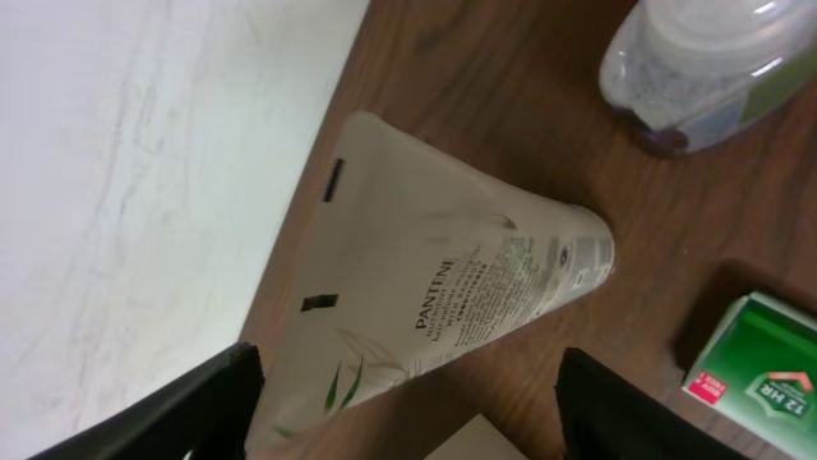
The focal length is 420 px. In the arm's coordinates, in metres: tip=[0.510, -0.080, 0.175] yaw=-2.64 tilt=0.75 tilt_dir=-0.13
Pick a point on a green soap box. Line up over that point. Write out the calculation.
Green soap box: pixel (765, 375)
Spot straight below the gripper: (588, 290)
Offset right in the image ~ 0.074 m
Offset up in the image ~ -0.028 m
Image right, in the arm's axes = (cos(yaw), sin(yaw)) = (cos(-2.64), sin(-2.64)) = (-0.877, -0.481)
Image up, in the arm's axes = (-sin(yaw), cos(yaw)) = (0.481, -0.877)
Move = offset right * image right + offset up * image up = 0.074 * (-0.877, -0.481) + (-0.028) * (0.481, -0.877) = (-0.078, -0.011) m
Goal = tip + move = (0.510, -0.080) + (-0.078, -0.011) = (0.432, -0.091) m
Distance to move = sqrt((-0.078)**2 + (-0.011)**2) = 0.079 m
Already lined up (within 0.02 m)? 0.079 >= 0.02, so no
